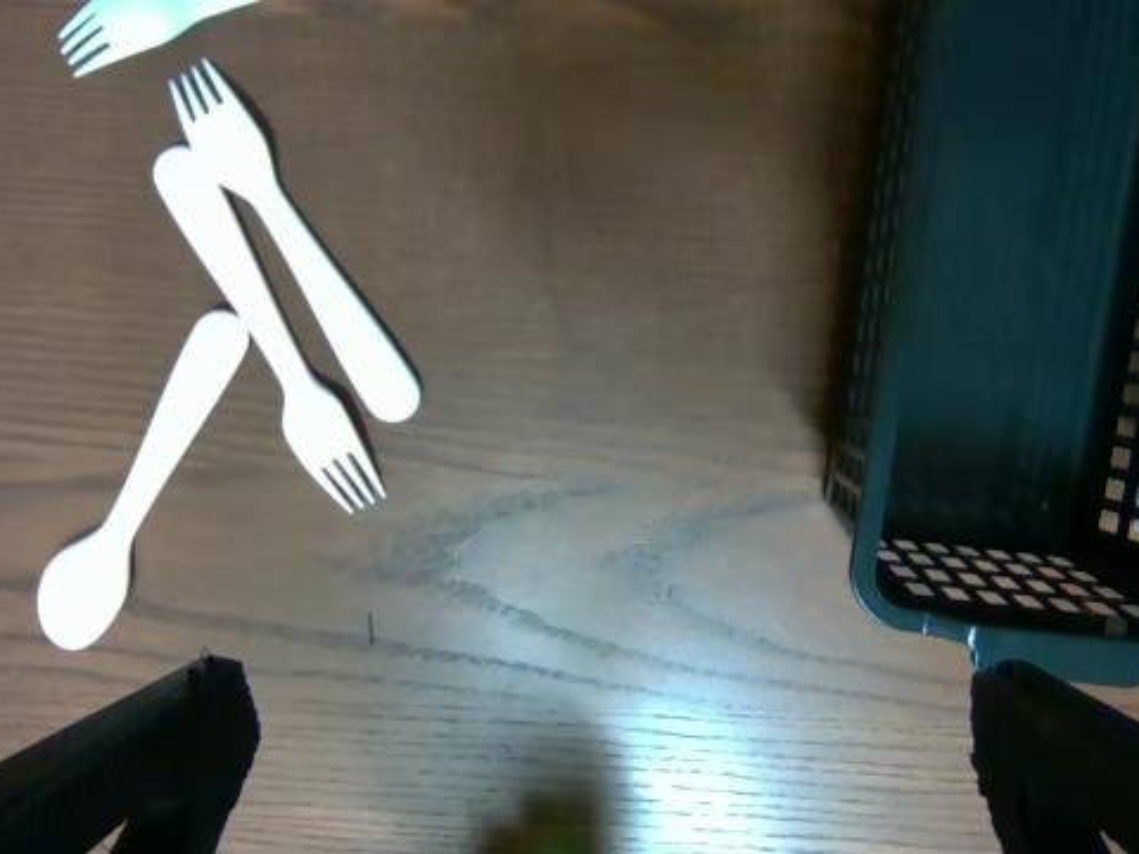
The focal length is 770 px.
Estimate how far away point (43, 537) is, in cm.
32.0
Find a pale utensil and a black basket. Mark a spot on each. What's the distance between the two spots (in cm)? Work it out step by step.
Pale utensil: at (224, 134), depth ≈ 30.2 cm
Black basket: at (1114, 202), depth ≈ 30.1 cm
Difference across the image ≈ 35.2 cm
Depth difference = 30.2 − 30.1 = 0.1 cm
Distance = √(difference across the image² + depth difference²) = √(35.2² + 0.1²) = 35.2 cm
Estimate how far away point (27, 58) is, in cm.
30.1
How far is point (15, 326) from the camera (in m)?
0.311
